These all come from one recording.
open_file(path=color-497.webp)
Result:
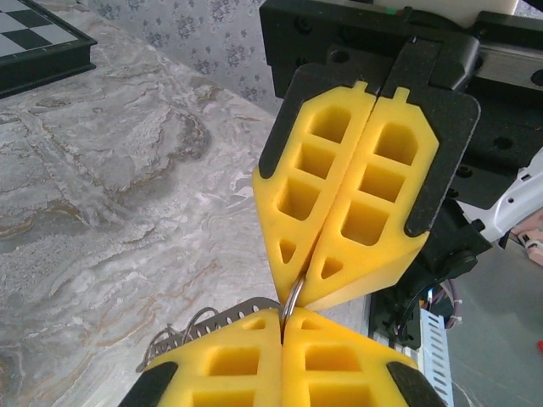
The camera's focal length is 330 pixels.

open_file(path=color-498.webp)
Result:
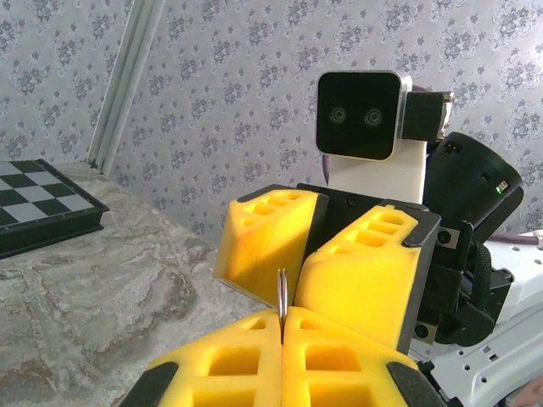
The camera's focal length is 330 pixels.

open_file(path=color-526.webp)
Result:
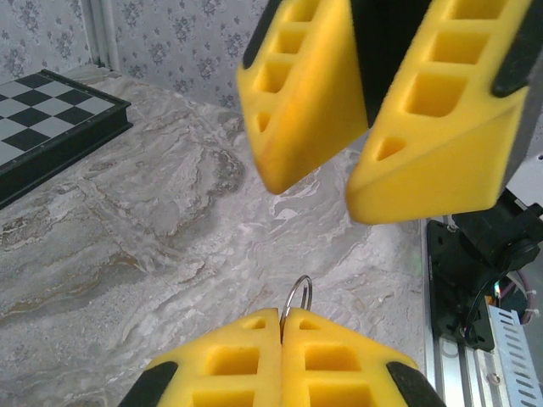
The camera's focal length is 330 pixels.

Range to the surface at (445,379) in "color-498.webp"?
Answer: 367 mm
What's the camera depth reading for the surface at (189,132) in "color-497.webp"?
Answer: 505 mm
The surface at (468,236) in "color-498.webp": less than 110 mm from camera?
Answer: No
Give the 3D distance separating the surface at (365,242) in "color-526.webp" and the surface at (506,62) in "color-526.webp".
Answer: 426 mm
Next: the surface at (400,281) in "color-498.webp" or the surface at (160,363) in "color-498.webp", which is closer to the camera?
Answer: The surface at (160,363) in "color-498.webp"
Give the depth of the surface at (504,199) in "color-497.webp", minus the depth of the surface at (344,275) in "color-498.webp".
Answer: 253 mm
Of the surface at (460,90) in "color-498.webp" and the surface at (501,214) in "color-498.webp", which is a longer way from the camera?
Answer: The surface at (460,90) in "color-498.webp"
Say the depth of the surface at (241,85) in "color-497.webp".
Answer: 712 mm
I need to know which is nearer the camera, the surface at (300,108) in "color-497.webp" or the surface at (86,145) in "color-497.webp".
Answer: The surface at (300,108) in "color-497.webp"
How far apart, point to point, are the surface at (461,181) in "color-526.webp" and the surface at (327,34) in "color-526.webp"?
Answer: 55 mm
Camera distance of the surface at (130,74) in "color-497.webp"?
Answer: 540 mm
